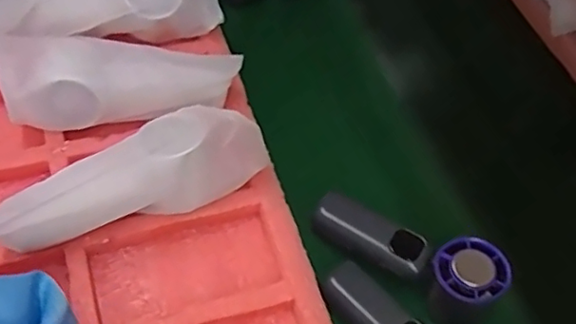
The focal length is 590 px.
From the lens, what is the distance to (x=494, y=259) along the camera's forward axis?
450 millimetres

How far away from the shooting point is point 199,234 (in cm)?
46.2

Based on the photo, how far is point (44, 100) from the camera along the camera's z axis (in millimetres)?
443

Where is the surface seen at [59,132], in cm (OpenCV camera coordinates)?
(-19.0, -2.4, 47.2)

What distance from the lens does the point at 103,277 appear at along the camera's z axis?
16.95 inches

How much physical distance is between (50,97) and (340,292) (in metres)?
0.27

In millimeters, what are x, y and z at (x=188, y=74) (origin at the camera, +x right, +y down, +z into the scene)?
(-83, -71, 479)

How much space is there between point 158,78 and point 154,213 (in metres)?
0.11

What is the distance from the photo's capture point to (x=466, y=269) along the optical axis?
17.34 inches

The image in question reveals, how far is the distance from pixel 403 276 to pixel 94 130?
0.28 meters

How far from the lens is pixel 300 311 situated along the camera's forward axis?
42.7 centimetres

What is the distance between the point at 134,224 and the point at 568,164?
51.7cm

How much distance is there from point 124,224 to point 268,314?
127 millimetres

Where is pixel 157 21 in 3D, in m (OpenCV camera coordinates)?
(-0.118, -0.124, 0.516)

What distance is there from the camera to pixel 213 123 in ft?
1.45

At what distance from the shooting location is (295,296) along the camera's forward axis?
16.89 inches

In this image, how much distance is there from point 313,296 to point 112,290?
0.15 m

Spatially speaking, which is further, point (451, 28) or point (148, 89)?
point (451, 28)

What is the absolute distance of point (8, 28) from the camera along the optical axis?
48.4 centimetres
